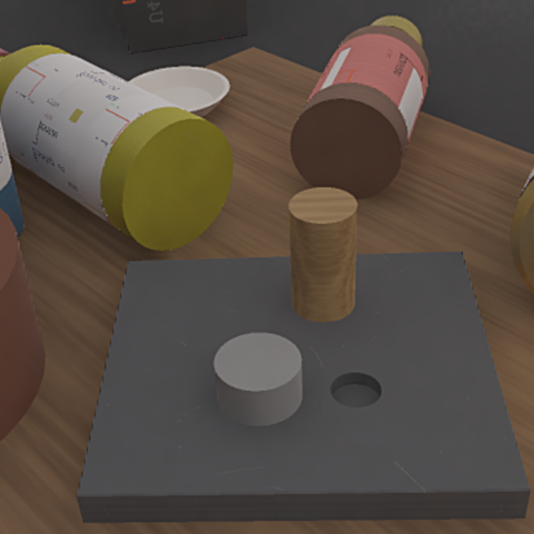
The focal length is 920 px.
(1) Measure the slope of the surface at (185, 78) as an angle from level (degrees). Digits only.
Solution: 48
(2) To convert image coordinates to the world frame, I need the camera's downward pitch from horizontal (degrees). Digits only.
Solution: 36
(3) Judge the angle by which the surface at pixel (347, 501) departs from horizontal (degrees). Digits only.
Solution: 90
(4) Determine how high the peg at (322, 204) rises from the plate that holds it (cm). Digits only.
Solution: 4.0
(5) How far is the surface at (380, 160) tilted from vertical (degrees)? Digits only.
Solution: 0
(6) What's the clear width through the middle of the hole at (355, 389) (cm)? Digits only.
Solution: 1.6
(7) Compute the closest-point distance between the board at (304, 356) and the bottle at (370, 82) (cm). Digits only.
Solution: 5.2
